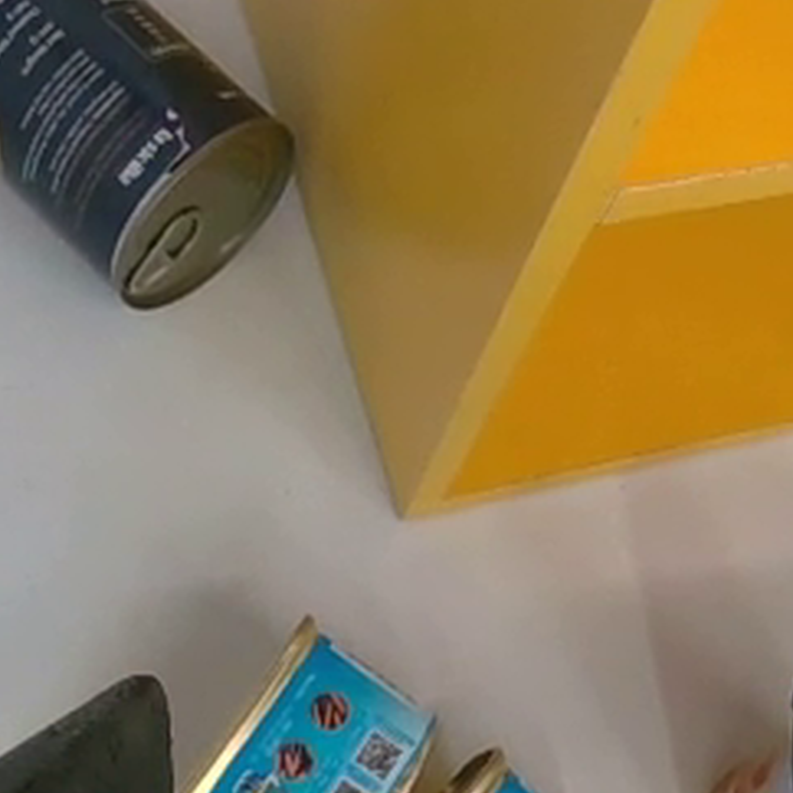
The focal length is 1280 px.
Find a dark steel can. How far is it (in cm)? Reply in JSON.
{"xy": [18, 37], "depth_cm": 36.7}
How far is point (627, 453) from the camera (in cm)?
44.2
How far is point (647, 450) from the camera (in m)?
0.444
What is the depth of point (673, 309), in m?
0.465
